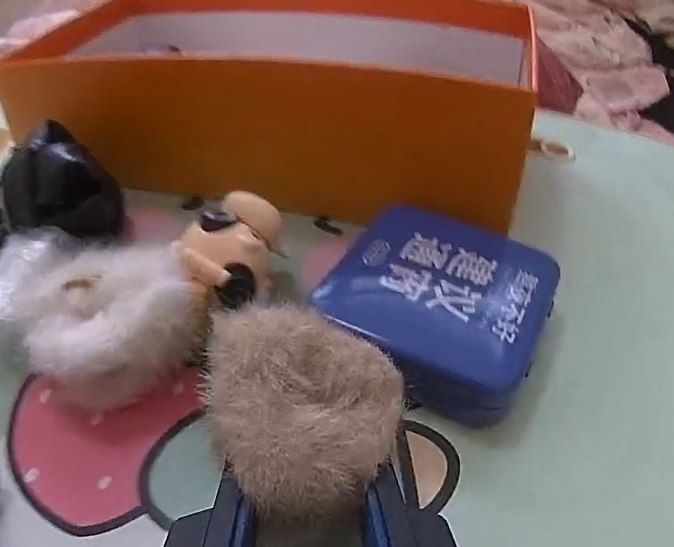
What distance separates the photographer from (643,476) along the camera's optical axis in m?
0.134

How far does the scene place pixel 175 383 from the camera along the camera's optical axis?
0.158 meters

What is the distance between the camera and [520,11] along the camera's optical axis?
0.250 metres

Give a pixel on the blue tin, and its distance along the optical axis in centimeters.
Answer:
(442, 308), 15.3 centimeters

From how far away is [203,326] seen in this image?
153mm

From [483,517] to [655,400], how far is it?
0.244ft

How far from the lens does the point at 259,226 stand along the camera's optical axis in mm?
168

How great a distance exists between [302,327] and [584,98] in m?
0.656

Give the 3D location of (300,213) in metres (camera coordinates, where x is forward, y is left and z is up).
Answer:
(0.224, 0.015, 0.024)

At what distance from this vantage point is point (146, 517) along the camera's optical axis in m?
0.125

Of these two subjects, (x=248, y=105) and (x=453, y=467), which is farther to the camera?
(x=248, y=105)

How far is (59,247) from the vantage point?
16.2cm

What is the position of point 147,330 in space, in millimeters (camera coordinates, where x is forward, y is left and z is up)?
(136, 49, -14)

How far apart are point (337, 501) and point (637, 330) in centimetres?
13.5

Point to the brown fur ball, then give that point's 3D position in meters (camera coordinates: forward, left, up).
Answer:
(297, 407), at (0.113, 0.008, -0.028)

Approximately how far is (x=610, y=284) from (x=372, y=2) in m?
0.186

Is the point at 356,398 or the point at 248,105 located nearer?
the point at 356,398

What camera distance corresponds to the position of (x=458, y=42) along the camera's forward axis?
0.271 meters

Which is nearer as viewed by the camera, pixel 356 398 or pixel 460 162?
pixel 356 398
